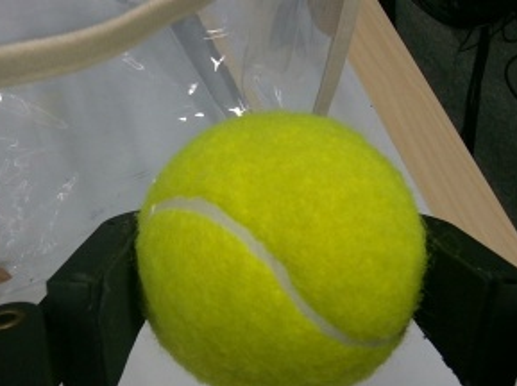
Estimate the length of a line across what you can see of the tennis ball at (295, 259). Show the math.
Physical size ≈ 5.7 cm
Endpoints: (138, 259), (424, 259)
Apparent size = 424 - 138 = 286 px
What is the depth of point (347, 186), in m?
0.069
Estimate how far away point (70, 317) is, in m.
0.067
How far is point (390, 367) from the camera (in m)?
0.297
